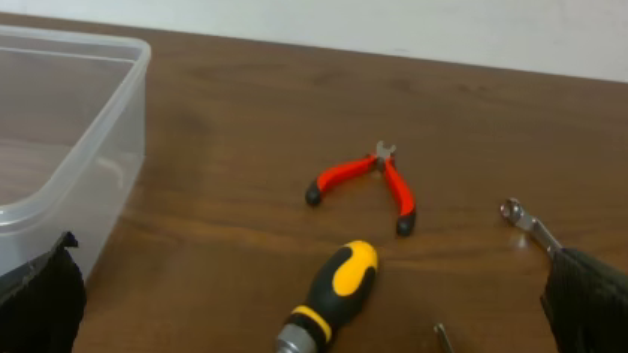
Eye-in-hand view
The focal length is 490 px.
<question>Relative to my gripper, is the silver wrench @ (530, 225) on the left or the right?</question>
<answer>That's right.</answer>
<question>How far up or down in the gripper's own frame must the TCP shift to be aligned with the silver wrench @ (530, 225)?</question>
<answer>It's 159 mm down.</answer>
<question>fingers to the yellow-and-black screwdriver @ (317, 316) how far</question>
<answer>Approximately 180 mm.</answer>
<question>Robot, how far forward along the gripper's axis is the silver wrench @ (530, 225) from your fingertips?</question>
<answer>Looks like 227 mm.</answer>
